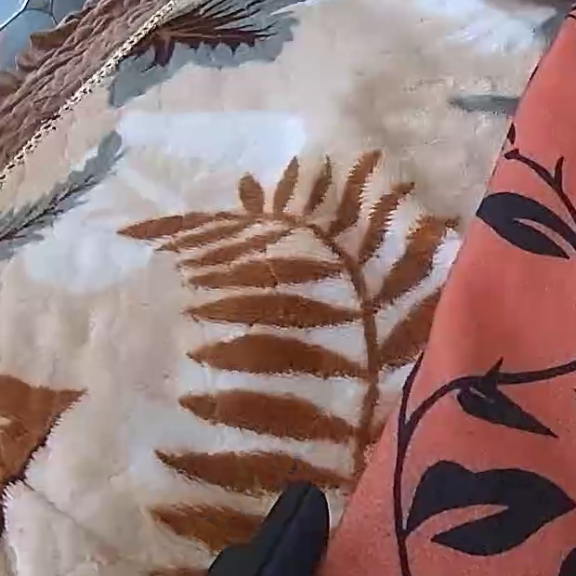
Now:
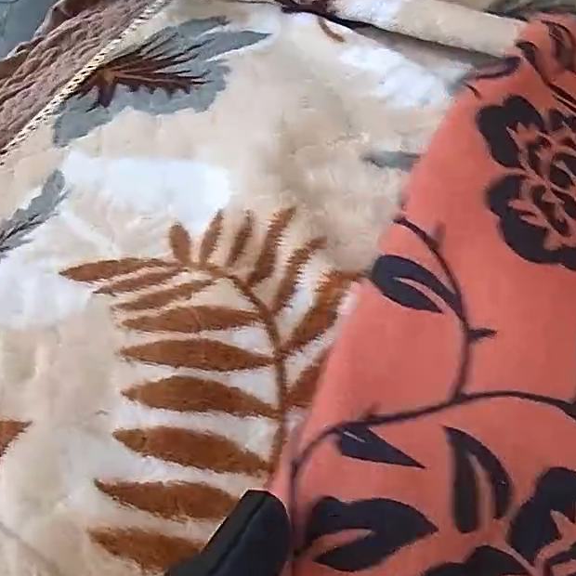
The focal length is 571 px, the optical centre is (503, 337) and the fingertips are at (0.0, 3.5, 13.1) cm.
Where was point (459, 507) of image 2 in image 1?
out of view
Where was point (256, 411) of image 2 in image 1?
[342, 370]
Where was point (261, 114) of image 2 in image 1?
[333, 63]
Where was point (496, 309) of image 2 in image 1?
out of view
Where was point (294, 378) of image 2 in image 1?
[386, 334]
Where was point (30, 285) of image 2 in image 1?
[86, 247]
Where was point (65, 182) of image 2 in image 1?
[123, 141]
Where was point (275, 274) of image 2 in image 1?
[360, 222]
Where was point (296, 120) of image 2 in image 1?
[373, 66]
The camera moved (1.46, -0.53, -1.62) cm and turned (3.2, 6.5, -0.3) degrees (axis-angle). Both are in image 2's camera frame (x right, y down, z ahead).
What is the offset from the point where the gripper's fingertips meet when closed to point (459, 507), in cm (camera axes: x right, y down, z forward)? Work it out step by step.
Match in image 1: out of view, so can't triangulate
Estimated depth ≈ 11.9 cm
Right of the camera ≈ -0.9 cm
Down from the camera ≈ 3.7 cm
Offset = (right, down, depth) − fingertips = (-0.9, 3.7, 11.9) − (0.0, 3.5, 13.1) = (-0.9, 0.2, -1.2) cm
Would the fingertips close on that exact spot? yes
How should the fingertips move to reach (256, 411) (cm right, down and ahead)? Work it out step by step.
Match in image 1: (342, 370)
Lens distortion: too large to triangulate
Estimated depth ≈ 15.9 cm
Right of the camera ≈ -7.4 cm
Down from the camera ≈ 2.2 cm
Offset = (right, down, depth) − fingertips = (-7.4, 2.2, 15.9) − (0.0, 3.5, 13.1) = (-7.4, -1.3, 2.8) cm
Would the fingertips close on that exact spot? no
